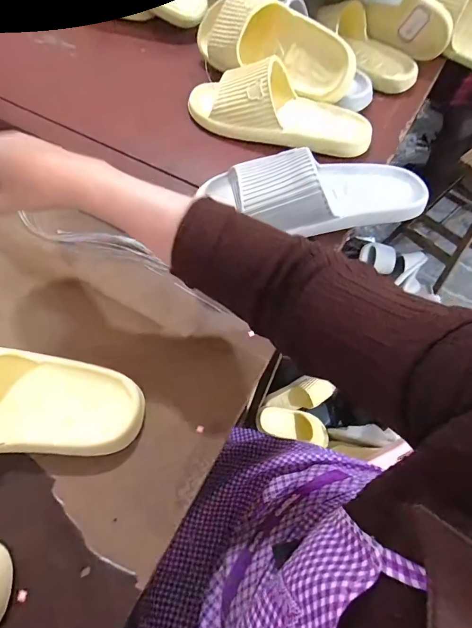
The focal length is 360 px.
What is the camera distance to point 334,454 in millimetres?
498

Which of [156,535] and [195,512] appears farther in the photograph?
[195,512]

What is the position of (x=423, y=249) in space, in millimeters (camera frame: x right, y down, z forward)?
(712, -245, 1384)

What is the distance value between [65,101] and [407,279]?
1178mm

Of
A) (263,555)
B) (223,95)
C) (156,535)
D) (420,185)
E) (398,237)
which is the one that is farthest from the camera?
(398,237)

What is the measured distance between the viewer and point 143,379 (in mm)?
378

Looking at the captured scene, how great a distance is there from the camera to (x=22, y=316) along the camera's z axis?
42.1cm

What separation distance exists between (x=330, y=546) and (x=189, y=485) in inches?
6.07

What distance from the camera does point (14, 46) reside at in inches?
22.90

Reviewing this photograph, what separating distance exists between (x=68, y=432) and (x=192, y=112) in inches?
17.33

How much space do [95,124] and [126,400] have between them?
401mm

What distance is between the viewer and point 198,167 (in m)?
0.460

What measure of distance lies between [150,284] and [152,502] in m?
0.239

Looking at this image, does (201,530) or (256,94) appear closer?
(256,94)

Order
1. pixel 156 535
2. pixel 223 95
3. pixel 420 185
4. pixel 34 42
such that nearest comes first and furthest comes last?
pixel 156 535
pixel 420 185
pixel 223 95
pixel 34 42

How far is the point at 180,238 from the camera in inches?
11.78

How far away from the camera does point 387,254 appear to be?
1347mm

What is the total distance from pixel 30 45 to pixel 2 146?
1.392ft

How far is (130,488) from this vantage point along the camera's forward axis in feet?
1.112

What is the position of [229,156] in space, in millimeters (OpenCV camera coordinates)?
(-8, -204, 470)

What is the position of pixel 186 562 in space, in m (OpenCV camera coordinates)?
(-0.069, 0.341, 0.501)

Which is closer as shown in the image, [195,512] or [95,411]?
[95,411]

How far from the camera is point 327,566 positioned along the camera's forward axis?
21.7cm
